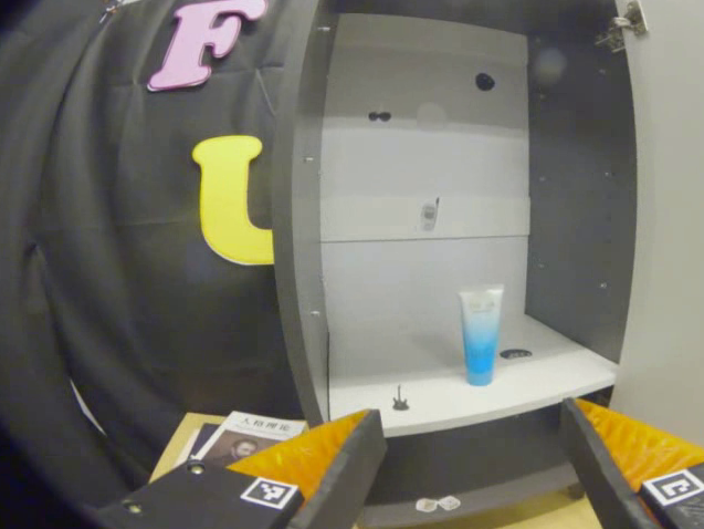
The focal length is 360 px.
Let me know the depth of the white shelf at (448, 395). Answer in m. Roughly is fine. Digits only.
0.37
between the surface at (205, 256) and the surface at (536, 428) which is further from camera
surface at (205, 256)
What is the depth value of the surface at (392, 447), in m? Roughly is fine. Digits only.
0.55
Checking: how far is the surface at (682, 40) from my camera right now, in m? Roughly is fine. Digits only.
0.16
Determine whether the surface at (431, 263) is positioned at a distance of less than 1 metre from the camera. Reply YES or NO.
YES
